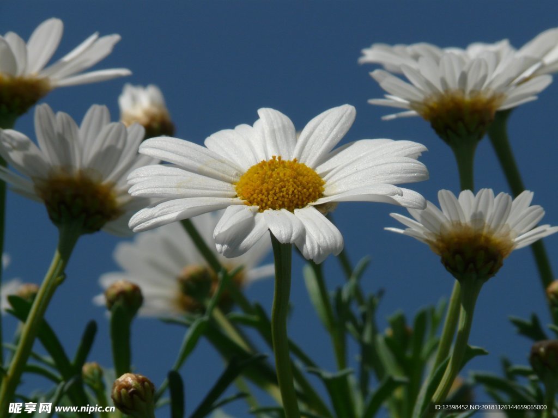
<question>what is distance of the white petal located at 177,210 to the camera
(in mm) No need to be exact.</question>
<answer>171 millimeters.</answer>
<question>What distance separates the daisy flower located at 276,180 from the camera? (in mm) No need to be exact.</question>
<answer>181 millimeters.</answer>
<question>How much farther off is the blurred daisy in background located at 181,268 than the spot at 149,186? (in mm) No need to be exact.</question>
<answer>101 millimeters.</answer>
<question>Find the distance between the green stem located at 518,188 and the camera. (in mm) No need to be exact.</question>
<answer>244 millimeters.</answer>
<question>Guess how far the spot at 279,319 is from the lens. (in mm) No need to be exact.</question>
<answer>174 millimeters.</answer>
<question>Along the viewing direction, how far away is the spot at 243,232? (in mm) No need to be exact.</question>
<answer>168 millimeters.</answer>
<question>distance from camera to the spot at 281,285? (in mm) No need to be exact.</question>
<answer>173 millimeters.</answer>
